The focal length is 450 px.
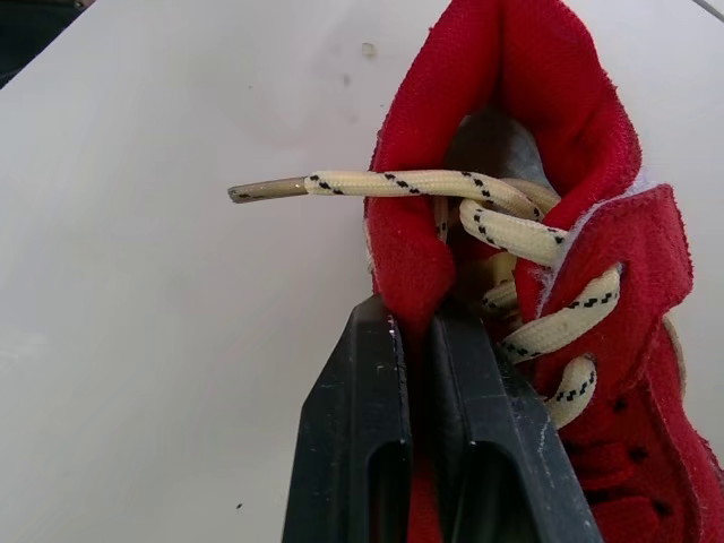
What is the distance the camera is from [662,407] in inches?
3.22

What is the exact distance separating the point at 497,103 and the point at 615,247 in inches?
1.70

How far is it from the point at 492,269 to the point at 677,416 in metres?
0.044

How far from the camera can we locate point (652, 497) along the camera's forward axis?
0.082m

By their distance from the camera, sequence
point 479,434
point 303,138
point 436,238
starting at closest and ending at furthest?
point 479,434 < point 436,238 < point 303,138

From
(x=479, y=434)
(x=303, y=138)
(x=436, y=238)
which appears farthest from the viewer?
(x=303, y=138)

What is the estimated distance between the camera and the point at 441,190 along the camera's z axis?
0.080 m

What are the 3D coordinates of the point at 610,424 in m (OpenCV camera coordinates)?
(0.045, 0.028, 0.081)

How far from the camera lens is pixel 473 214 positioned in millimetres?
80

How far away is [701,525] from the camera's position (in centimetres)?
8.1

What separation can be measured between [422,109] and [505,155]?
3.2cm

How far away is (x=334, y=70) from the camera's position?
0.415ft

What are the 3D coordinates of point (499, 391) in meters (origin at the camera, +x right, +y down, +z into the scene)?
(0.019, 0.017, 0.062)

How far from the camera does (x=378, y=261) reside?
0.079 m

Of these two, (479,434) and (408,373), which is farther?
(408,373)

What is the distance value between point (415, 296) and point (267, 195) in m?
0.039

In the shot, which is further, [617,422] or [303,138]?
[303,138]

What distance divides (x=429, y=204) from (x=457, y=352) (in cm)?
3.0

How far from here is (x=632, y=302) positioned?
72mm

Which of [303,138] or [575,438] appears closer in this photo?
[575,438]

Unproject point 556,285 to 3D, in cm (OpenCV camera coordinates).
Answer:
(3.1, 0.2, 7.2)

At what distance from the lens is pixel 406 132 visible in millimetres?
84

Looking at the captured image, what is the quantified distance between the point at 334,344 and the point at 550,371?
4.8 centimetres
